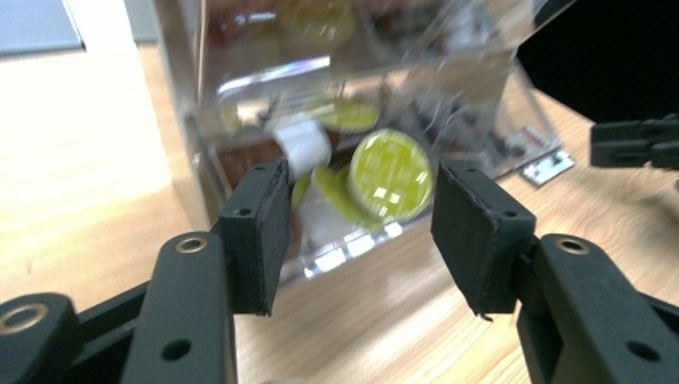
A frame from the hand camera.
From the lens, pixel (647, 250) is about 12.8 inches away.
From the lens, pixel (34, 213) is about 10.0 inches away.
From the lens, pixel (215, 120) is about 7.0 inches away.
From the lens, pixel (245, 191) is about 3.5 inches away.
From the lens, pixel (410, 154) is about 8.4 inches away.
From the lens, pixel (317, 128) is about 8.6 inches away.
